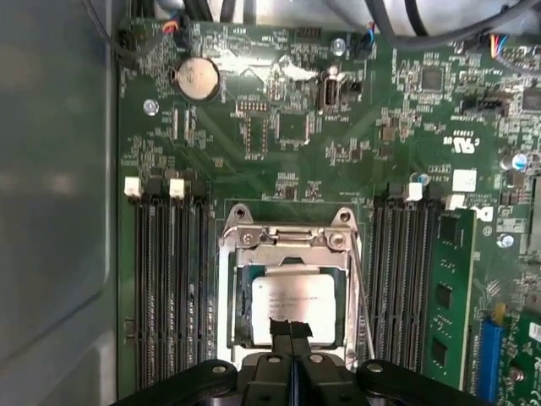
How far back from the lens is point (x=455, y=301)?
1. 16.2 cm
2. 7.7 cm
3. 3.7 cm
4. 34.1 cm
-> 1. 16.2 cm
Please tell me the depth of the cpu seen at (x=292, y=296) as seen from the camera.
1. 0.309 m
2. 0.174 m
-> 2. 0.174 m
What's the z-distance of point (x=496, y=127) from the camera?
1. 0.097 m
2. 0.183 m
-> 2. 0.183 m
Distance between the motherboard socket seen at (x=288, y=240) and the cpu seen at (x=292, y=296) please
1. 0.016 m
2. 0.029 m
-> 2. 0.029 m
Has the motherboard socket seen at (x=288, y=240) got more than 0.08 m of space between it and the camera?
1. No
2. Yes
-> 2. Yes
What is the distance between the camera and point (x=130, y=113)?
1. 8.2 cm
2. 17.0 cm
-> 2. 17.0 cm
